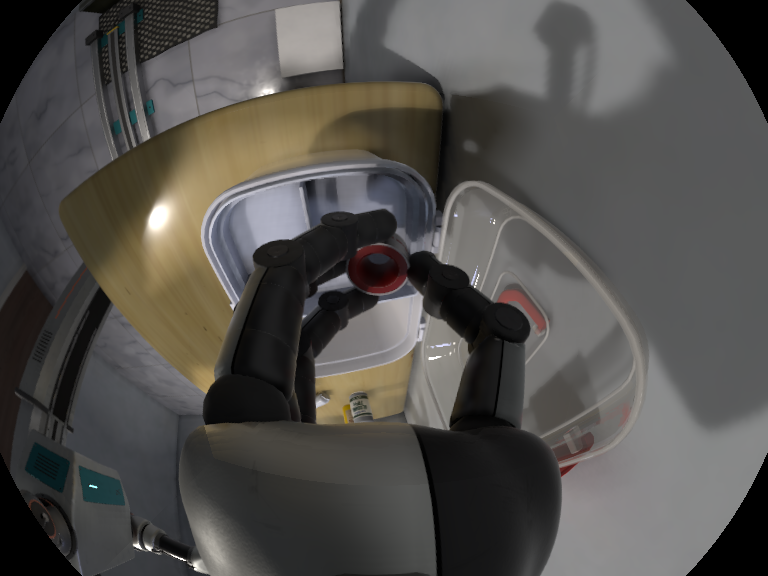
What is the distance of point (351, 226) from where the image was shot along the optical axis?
0.097m

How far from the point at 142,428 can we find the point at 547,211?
10.677 feet

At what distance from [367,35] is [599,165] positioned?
52.6cm

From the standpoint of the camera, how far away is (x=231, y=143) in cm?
15.4

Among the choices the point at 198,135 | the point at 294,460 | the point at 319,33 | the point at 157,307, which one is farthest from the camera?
the point at 319,33

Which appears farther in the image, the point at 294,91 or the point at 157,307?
the point at 157,307

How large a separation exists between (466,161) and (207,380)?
0.518 meters

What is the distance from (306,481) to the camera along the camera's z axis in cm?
2.5

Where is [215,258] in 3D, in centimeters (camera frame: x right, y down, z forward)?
(-10.7, -1.9, 13.5)

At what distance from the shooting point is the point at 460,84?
0.146 meters

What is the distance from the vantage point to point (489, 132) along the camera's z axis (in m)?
0.138

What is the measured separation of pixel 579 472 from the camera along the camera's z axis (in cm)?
9.2

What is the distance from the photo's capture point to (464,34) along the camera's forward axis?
0.370 ft

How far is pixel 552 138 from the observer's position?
92 millimetres

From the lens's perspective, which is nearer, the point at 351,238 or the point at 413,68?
the point at 351,238

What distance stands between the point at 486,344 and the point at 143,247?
0.315 meters

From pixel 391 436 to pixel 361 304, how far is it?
0.337ft

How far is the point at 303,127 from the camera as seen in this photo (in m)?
0.164

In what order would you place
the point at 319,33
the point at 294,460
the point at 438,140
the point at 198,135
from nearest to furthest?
the point at 294,460, the point at 198,135, the point at 438,140, the point at 319,33

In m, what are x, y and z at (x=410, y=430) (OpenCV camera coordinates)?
(0.004, 0.024, 0.038)

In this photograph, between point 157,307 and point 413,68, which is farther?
point 157,307

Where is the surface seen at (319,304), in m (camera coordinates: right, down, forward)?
(-0.033, 0.008, 0.126)

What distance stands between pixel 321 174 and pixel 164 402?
3316mm
